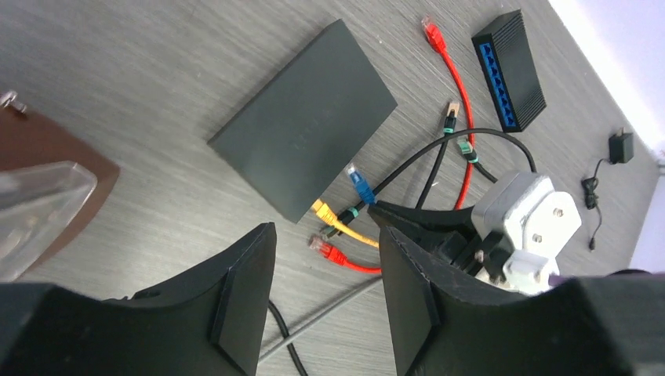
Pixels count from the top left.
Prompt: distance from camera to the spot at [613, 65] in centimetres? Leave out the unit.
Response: 57.1

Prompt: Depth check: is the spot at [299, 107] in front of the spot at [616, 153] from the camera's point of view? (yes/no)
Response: yes

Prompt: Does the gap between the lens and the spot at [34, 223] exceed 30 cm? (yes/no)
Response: no

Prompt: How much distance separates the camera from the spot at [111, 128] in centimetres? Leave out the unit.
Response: 24.3

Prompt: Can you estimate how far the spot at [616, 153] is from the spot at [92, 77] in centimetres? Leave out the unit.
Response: 80.9

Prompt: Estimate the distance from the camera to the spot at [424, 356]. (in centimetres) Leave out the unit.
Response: 7.7

